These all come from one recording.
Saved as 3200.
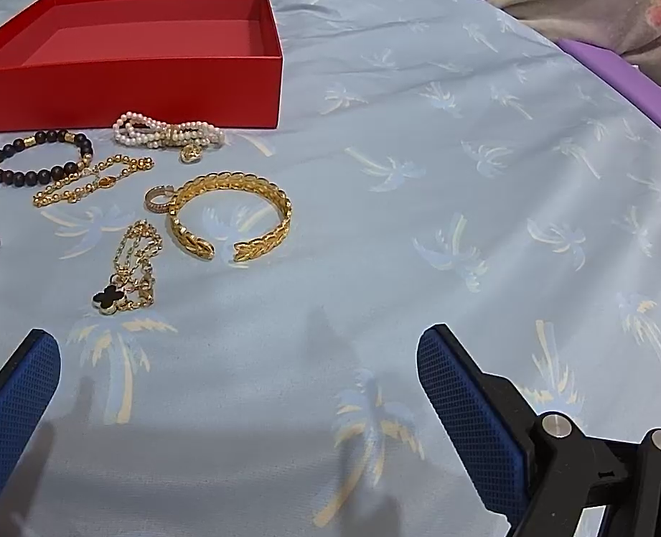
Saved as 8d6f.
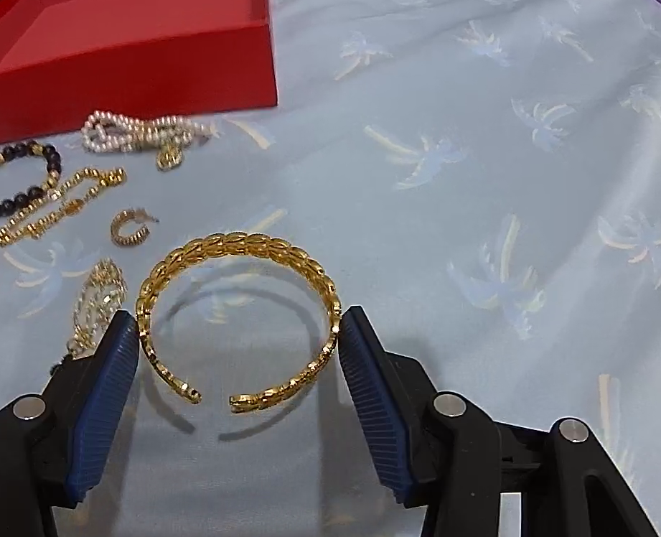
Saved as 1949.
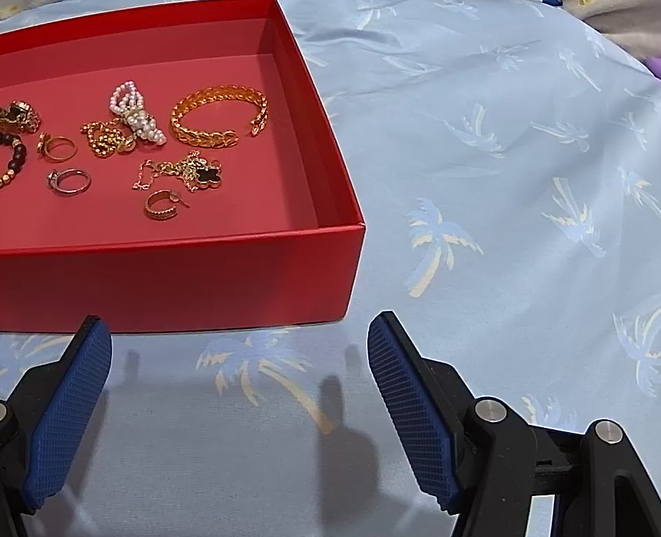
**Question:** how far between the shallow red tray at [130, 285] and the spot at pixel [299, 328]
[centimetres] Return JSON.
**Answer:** {"answer_cm": 6.4}

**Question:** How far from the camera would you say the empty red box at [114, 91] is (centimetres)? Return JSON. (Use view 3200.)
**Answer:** {"answer_cm": 23.5}

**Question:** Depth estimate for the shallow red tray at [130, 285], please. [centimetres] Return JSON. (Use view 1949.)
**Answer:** {"answer_cm": 13.2}

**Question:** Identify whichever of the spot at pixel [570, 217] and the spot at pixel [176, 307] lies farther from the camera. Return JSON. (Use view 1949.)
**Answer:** {"answer": "spot at pixel [570, 217]"}

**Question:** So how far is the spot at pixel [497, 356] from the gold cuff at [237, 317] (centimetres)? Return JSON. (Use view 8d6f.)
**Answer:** {"answer_cm": 9.2}

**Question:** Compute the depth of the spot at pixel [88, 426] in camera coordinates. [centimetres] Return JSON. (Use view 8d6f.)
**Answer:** {"answer_cm": 6.9}

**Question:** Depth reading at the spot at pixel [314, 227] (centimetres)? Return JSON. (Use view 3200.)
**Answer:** {"answer_cm": 21.9}

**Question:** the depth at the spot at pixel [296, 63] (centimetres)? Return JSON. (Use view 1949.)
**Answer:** {"answer_cm": 21.4}

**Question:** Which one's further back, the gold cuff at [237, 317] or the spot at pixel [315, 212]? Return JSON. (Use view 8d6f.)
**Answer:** {"answer": "spot at pixel [315, 212]"}

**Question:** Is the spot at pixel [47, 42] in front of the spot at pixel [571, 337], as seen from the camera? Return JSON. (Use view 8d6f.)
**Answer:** {"answer": false}

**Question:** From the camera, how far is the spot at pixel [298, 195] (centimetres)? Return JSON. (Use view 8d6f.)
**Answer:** {"answer_cm": 18.5}

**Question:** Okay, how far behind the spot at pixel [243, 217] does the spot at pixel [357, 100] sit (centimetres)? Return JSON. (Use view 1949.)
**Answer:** {"answer_cm": 7.3}

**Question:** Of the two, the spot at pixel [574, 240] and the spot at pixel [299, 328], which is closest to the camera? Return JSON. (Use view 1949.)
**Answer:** {"answer": "spot at pixel [299, 328]"}

